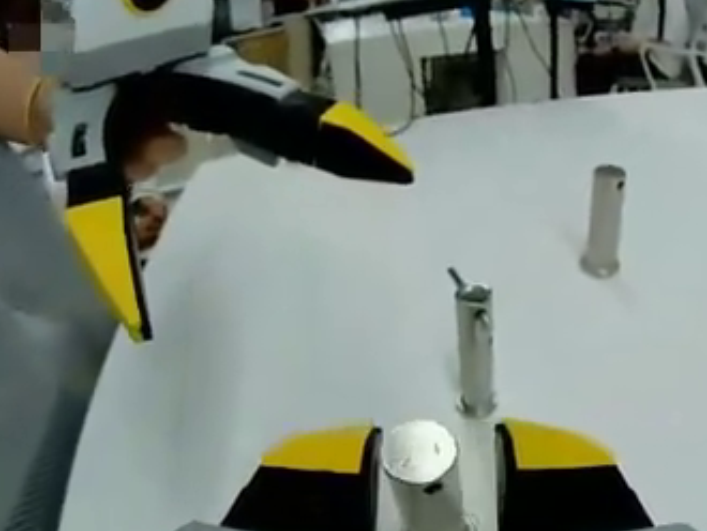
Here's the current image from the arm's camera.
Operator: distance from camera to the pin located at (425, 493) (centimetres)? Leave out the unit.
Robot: 10.2
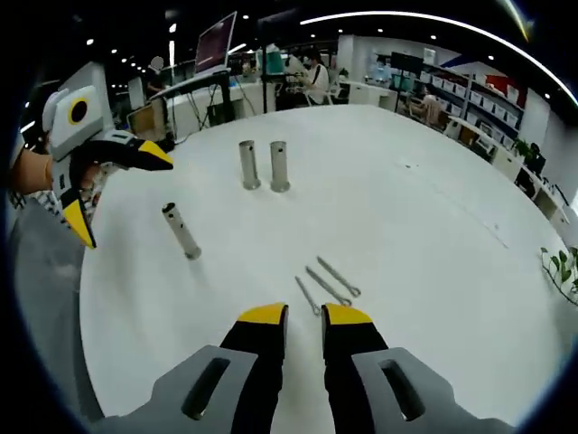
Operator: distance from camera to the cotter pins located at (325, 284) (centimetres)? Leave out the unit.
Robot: 15.6
